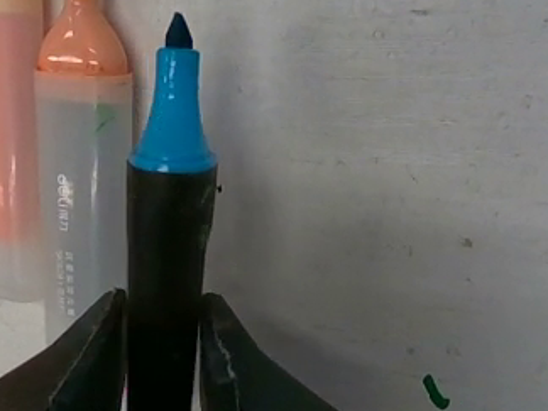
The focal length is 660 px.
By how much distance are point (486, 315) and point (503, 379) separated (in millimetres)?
14

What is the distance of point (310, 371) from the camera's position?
0.15 metres

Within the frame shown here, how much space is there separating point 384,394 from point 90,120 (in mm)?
89

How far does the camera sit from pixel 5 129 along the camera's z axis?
150mm

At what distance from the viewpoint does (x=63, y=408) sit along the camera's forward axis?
0.272ft

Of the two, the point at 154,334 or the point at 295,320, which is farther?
the point at 295,320

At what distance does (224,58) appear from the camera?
0.466ft

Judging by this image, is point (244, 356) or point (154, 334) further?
point (154, 334)

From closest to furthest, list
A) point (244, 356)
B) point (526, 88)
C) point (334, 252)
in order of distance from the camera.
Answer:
point (244, 356) → point (526, 88) → point (334, 252)

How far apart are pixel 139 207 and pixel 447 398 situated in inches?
3.06

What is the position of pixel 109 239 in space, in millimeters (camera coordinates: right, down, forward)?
(-39, 8, 151)

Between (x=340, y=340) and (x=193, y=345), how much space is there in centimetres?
3.4

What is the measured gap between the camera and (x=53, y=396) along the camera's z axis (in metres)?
0.08

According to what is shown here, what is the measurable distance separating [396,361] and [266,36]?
0.244 feet

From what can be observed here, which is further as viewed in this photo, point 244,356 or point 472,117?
point 472,117

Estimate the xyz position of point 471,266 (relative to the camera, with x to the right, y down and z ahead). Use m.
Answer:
(0.038, 0.012, 0.136)

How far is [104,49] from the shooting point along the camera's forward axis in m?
0.14

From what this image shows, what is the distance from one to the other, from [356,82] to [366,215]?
2.7cm

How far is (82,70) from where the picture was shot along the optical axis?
0.459 ft

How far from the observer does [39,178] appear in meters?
0.15

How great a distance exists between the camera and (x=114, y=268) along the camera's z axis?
0.15m

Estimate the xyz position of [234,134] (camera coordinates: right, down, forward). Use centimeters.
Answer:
(-0.9, -1.5, 14.6)

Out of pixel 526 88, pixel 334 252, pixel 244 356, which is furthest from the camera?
pixel 334 252
